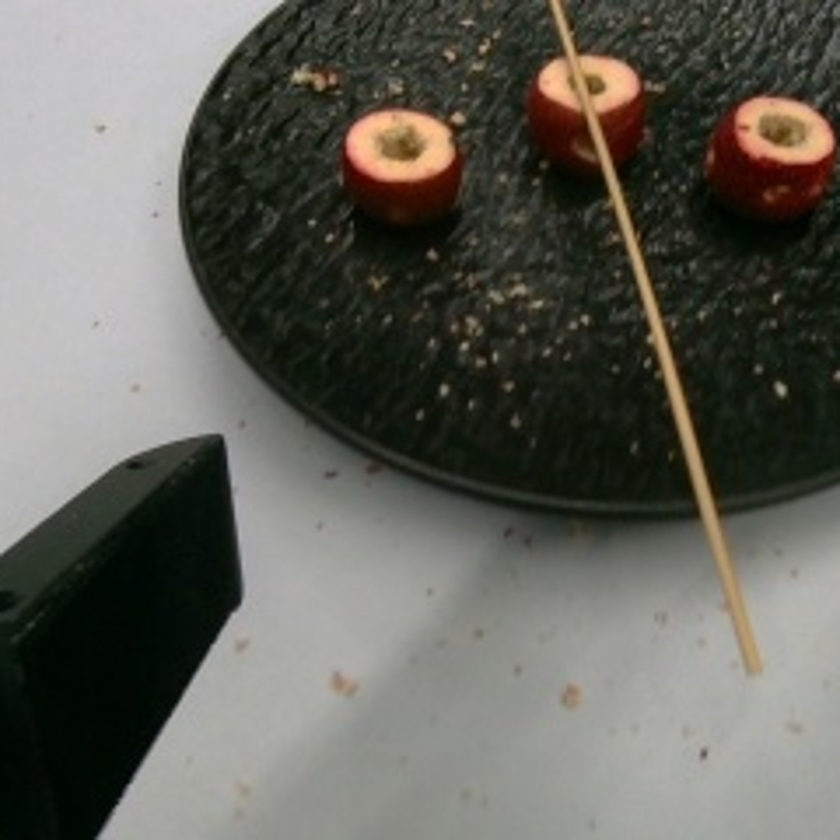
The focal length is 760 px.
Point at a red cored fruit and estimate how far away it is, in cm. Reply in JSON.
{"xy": [400, 155], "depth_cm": 18.9}
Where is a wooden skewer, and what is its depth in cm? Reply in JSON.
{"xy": [680, 400], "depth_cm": 16.0}
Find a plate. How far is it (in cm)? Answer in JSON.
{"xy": [449, 337], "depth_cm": 17.3}
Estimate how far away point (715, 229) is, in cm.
19.5
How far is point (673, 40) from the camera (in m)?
0.230
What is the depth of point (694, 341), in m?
0.175
